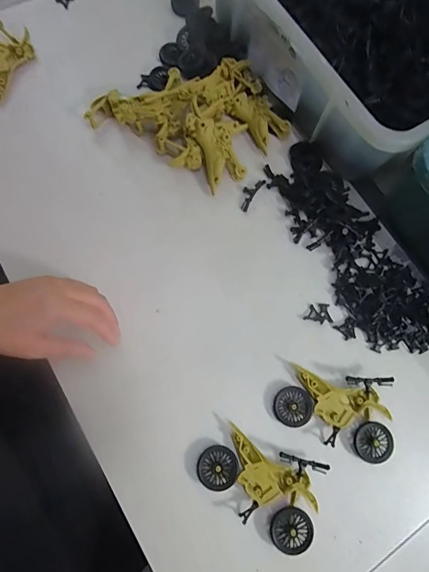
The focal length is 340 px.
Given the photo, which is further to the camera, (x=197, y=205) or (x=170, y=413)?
(x=197, y=205)

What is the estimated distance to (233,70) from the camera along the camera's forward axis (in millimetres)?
406

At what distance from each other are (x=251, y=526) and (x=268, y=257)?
10.53 inches

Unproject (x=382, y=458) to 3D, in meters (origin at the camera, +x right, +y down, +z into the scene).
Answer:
(0.162, 0.167, 0.328)

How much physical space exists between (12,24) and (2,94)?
4.40 inches

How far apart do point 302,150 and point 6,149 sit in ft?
1.157

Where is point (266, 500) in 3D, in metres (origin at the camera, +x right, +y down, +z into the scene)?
(0.048, 0.197, 0.312)

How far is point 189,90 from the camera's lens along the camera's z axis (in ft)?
1.302

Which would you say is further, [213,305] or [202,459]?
[213,305]

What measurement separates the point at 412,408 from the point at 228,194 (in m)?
0.306

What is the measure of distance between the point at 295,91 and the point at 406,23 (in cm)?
15.6

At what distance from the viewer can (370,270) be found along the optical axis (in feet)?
1.263

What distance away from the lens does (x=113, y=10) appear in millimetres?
452

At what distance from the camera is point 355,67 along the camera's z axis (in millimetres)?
393

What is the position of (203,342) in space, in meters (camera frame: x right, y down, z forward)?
(-0.011, 0.060, 0.361)

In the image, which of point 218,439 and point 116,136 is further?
point 116,136

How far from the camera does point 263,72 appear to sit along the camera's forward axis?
420mm

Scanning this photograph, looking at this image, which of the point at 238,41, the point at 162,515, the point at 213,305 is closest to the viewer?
the point at 162,515

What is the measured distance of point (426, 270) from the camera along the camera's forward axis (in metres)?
0.420

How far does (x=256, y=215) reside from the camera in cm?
39.7

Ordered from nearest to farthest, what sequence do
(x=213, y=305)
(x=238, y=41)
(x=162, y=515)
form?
1. (x=162, y=515)
2. (x=213, y=305)
3. (x=238, y=41)

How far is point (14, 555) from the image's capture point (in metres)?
0.304

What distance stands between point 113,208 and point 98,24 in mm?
258
